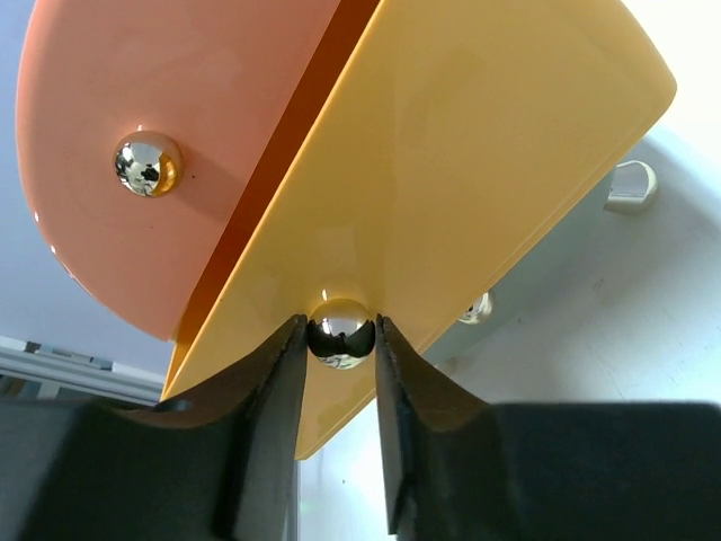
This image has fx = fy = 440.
How far is the spot at (448, 281) from me, looking through this camera?
Answer:
The depth is 148 millimetres.
Please estimate how far the spot at (181, 335) lies from the spot at (457, 55).
Answer:
195 millimetres or so.
I wonder if the spot at (70, 141) is further away from the camera than the spot at (457, 55).
Answer:
yes
distance the spot at (245, 427) and the spot at (47, 333)
Answer:
roughly 820 millimetres
